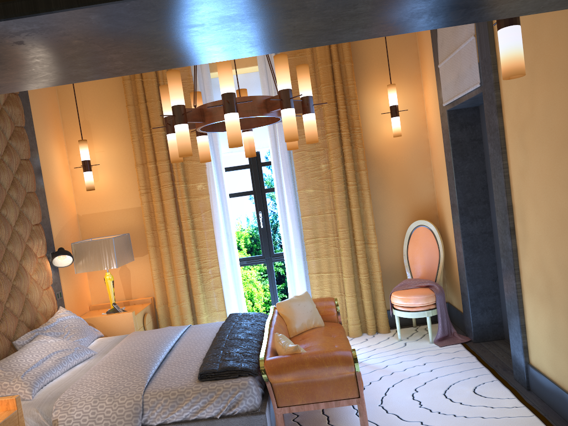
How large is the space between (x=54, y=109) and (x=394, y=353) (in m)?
4.27

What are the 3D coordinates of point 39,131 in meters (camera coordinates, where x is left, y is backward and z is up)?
(2.41, -4.84, 0.91)

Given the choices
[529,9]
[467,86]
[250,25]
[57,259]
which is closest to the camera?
[250,25]

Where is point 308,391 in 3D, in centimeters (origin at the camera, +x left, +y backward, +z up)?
(-16, -312, -107)

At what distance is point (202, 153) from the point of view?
3.74m

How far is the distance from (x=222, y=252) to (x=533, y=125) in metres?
3.25

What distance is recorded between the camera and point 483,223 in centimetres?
450

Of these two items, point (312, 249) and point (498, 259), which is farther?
point (312, 249)

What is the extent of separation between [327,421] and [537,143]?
7.49 ft

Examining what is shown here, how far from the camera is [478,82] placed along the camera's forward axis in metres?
3.59

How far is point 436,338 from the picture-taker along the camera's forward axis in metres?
4.71

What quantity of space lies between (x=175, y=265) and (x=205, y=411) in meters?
2.42

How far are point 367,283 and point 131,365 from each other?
263 cm

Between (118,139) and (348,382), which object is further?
(118,139)

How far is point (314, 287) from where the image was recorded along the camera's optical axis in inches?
207

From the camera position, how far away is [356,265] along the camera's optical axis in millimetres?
5237

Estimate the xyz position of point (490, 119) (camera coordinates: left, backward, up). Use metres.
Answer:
(-1.47, -3.50, 0.74)

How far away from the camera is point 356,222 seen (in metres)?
5.12

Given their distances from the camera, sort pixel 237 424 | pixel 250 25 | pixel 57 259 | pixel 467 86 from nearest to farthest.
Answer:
pixel 250 25
pixel 237 424
pixel 467 86
pixel 57 259

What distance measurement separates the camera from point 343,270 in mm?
5180

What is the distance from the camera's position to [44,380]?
132 inches

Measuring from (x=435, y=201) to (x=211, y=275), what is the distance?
2545 mm
